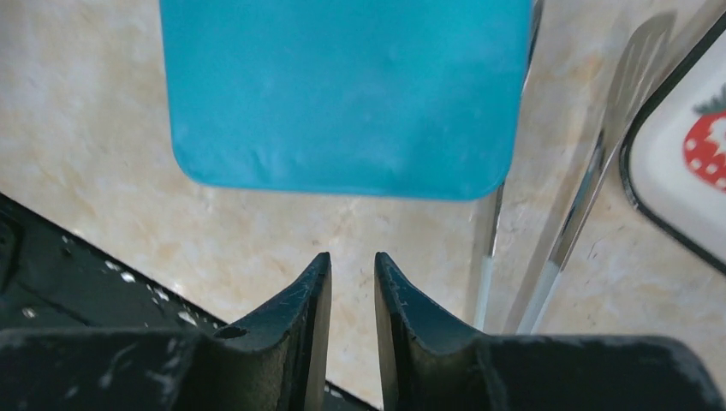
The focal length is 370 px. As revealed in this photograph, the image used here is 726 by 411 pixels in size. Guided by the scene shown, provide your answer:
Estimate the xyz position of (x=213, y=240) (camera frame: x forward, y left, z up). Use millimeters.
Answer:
(285, 115, -25)

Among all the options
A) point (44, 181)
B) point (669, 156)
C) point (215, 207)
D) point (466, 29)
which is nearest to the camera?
point (466, 29)

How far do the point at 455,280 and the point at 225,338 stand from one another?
0.214 m

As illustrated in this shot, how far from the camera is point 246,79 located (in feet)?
0.633

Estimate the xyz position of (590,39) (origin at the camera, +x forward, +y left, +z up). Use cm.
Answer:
(22.0, -13.6, 10.1)

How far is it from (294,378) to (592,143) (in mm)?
234

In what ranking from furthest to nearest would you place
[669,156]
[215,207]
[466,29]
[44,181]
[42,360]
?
[44,181] > [215,207] > [669,156] > [466,29] > [42,360]

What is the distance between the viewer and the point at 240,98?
0.641 ft

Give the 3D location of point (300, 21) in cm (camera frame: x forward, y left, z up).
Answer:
(18.3, 3.1, 9.3)

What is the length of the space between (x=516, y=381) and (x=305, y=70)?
0.597 feet

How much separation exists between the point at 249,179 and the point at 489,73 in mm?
134

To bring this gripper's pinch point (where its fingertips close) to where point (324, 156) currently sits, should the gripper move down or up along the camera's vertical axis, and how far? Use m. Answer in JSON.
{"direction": "up", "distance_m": 0.047}

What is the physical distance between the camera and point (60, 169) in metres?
0.297

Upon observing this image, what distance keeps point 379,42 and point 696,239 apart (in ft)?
0.737

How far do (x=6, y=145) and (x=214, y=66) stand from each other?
0.792ft

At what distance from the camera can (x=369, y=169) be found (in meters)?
0.190

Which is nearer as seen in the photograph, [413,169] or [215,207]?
[413,169]

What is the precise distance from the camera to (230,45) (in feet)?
0.627

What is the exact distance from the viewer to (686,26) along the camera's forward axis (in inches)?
8.29

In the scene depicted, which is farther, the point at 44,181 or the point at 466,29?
the point at 44,181

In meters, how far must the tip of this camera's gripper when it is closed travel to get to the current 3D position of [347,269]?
0.124

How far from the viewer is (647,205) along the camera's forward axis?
225 mm

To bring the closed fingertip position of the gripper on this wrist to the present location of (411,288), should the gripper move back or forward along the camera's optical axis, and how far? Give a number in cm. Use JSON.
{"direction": "back", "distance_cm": 4.4}

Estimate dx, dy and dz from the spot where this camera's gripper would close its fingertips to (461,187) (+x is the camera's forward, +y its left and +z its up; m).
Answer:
(0.035, -0.053, 0.031)

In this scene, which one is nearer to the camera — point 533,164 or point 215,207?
point 533,164

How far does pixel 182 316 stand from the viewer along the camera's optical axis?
0.982ft

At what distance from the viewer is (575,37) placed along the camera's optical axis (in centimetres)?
22.1
